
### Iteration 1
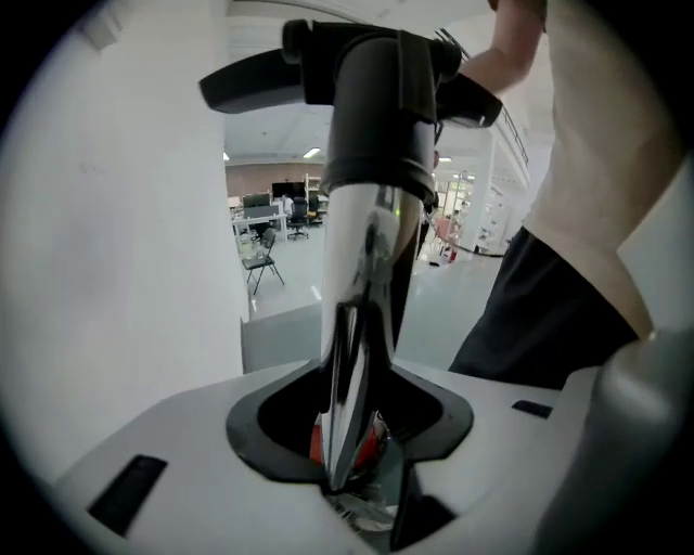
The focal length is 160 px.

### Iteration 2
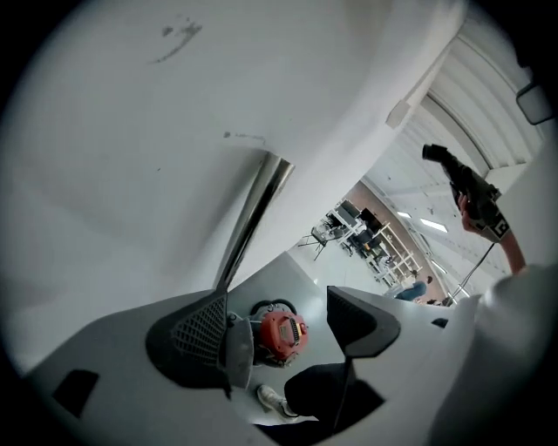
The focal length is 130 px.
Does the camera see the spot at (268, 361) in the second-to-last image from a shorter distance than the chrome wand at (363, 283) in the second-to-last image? nope
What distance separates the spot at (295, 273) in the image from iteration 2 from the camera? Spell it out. five feet
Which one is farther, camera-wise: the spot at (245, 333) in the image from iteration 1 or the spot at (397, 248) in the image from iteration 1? the spot at (245, 333) in the image from iteration 1
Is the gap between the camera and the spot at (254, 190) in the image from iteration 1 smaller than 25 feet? yep
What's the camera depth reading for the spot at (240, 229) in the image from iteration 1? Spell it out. twelve feet
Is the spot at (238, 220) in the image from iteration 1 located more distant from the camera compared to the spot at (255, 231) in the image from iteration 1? nope
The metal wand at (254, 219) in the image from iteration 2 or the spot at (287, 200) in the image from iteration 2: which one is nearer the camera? the metal wand at (254, 219) in the image from iteration 2
